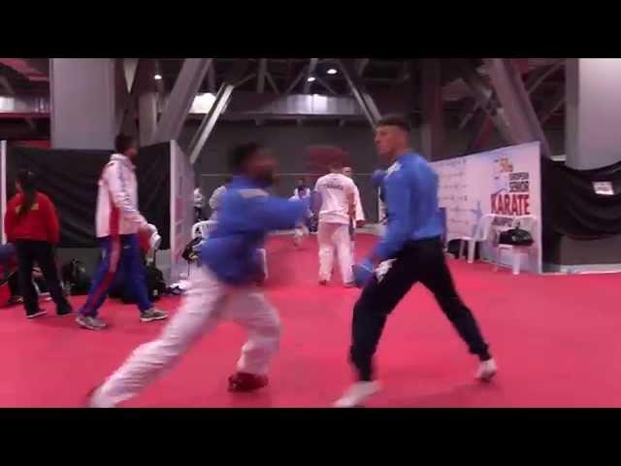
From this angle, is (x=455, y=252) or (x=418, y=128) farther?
(x=418, y=128)

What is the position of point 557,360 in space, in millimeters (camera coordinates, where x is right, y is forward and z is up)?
(1732, 4059, -895)

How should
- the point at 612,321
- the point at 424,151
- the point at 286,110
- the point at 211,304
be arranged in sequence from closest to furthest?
1. the point at 211,304
2. the point at 612,321
3. the point at 424,151
4. the point at 286,110

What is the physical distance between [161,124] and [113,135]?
254 centimetres

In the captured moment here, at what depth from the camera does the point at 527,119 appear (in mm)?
10375

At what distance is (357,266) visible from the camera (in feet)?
10.4

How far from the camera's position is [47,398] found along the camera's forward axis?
328 cm

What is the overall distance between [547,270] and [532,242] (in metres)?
0.82

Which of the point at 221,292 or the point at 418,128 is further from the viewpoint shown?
the point at 418,128

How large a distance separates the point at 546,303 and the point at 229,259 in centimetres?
470

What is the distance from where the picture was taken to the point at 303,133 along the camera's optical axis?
24406mm

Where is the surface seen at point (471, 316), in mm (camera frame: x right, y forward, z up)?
(960, 3461, -496)

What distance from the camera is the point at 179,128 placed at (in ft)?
36.1

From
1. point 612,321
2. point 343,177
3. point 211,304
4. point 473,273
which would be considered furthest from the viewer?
point 473,273

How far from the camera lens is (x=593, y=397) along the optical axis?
3.22 m

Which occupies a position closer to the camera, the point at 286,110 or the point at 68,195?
the point at 68,195

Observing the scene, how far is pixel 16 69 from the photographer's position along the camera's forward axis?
51.7 feet

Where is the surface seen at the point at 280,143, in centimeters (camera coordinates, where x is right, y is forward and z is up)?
(-125, 2436, 378)

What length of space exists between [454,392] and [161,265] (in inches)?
215

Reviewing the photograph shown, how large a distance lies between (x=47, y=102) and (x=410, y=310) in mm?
18696

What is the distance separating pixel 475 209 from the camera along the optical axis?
36.0ft

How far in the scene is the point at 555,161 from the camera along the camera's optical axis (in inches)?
362

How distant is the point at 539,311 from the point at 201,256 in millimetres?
4207
